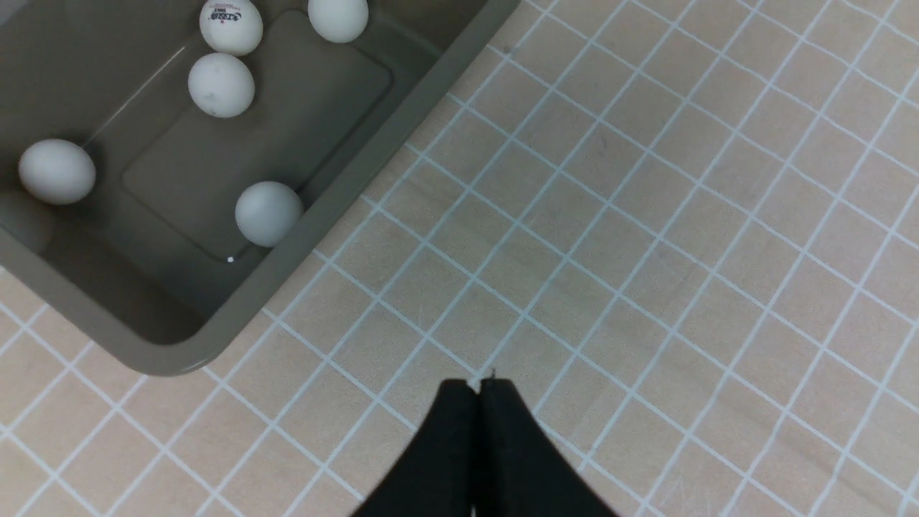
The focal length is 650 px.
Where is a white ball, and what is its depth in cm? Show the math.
Location: (55, 162)
Edge pixels: (57, 139), (57, 204)
Apparent span = 204 - 139 = 65 px
Physical span ~ 3.9 cm
Depth = focal length * physical span / apparent span = 650 * 3.9 / 65 = 39.0 cm
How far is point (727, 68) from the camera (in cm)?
45.7
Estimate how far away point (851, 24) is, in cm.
47.1
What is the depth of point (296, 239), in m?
0.32
